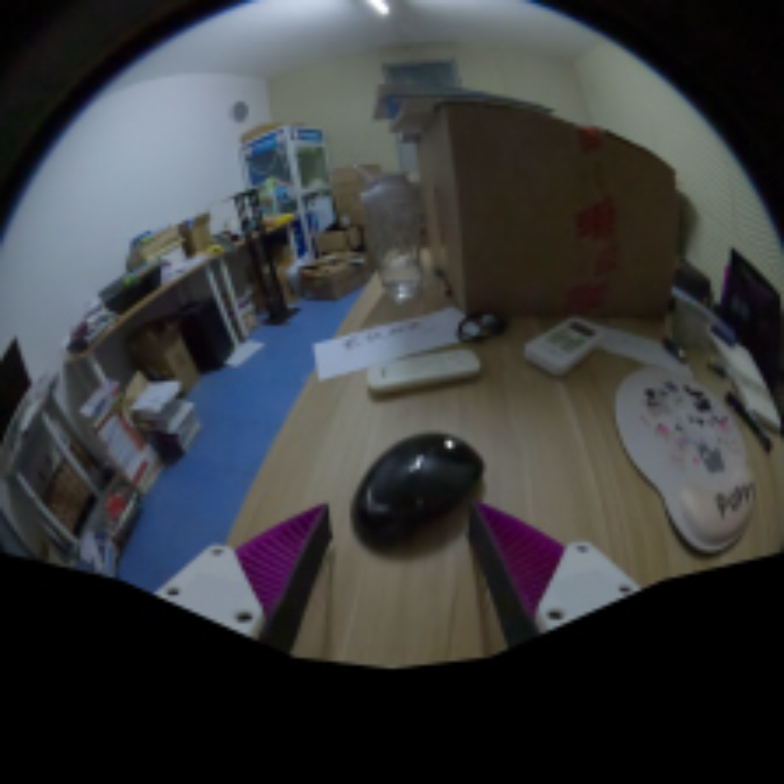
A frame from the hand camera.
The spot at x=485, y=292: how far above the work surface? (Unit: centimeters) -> 4.1
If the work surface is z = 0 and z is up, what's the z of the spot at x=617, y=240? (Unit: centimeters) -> 13.3
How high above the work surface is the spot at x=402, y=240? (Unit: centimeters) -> 10.4
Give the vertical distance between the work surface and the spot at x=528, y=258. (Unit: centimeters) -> 9.2
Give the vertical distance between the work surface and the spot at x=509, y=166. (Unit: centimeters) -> 22.0
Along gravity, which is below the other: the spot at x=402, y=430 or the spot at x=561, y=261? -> spot at x=402, y=430
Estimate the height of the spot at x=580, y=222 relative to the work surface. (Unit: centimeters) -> 15.2
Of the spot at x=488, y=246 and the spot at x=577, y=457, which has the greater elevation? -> spot at x=488, y=246
